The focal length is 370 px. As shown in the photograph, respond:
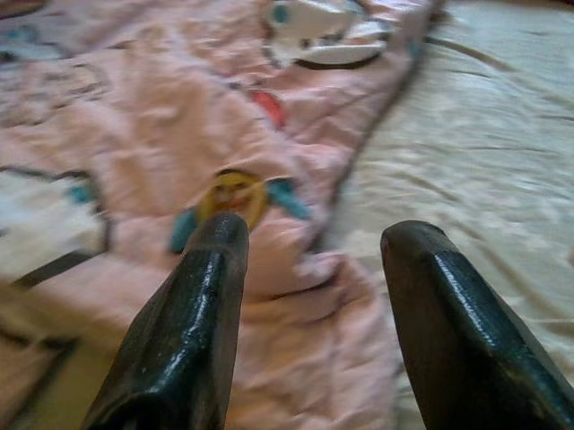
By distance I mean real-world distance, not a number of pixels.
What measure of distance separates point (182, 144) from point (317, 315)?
0.207 meters

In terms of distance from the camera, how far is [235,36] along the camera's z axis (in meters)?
0.539

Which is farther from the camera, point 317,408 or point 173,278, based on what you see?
point 317,408

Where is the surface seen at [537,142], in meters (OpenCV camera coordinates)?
(0.355, -0.104, 0.498)

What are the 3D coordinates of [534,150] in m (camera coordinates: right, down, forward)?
(0.343, -0.091, 0.487)

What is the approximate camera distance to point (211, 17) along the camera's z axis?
1.840ft

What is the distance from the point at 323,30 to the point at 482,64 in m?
0.326

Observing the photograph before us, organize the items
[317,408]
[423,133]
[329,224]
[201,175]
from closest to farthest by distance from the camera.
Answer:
[317,408]
[201,175]
[329,224]
[423,133]

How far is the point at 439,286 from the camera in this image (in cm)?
6.8

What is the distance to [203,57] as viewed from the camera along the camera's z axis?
1.660 feet

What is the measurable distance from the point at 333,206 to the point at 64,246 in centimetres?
25.8

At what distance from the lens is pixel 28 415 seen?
27.0 centimetres

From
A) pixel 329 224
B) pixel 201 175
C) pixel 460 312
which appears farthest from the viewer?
pixel 329 224

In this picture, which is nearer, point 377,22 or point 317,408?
point 317,408

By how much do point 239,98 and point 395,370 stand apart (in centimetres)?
29.1

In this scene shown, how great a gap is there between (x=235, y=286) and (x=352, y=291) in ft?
0.763

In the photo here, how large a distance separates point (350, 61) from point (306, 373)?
41.1 cm

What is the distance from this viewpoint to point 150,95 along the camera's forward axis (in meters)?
0.406

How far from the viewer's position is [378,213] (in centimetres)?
39.6

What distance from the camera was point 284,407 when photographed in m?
0.248

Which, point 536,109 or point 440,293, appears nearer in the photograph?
point 440,293

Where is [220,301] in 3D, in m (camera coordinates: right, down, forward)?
(-0.012, 0.015, 0.065)

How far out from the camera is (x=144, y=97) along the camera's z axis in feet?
1.357
